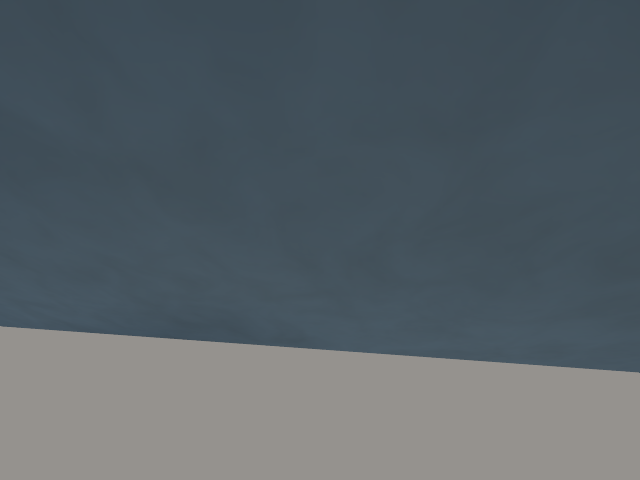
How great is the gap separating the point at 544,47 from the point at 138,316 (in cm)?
250.3

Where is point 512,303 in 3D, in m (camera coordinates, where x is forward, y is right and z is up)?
(1.167, 0.972, -0.321)

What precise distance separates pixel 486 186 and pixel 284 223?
681mm

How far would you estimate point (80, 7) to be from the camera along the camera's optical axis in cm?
48.6

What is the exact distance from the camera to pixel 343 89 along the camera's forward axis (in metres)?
0.551

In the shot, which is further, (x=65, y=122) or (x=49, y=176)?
(x=49, y=176)

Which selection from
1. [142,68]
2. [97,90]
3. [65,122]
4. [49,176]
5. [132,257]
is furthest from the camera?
[132,257]

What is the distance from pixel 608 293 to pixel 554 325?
35.3 cm

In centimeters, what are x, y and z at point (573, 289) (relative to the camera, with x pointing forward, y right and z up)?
(103.6, 113.6, -22.2)

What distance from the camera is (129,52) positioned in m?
0.537

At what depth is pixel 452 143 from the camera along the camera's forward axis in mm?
619

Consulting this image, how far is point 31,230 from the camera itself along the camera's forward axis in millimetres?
1094

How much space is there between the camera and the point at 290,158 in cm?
69.6

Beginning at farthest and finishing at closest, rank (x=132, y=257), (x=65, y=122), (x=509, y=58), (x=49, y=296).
(x=49, y=296) → (x=132, y=257) → (x=65, y=122) → (x=509, y=58)

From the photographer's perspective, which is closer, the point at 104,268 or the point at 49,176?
the point at 49,176

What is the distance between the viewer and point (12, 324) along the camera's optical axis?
230.8 centimetres

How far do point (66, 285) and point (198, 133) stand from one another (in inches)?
65.72

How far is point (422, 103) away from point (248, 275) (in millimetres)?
1036

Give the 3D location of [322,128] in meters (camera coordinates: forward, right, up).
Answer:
(0.622, 0.007, 0.300)

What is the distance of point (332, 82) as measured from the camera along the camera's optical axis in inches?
21.36

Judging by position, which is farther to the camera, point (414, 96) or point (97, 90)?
point (97, 90)

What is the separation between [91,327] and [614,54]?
3.385 m

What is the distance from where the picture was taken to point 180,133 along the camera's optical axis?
67.0 centimetres
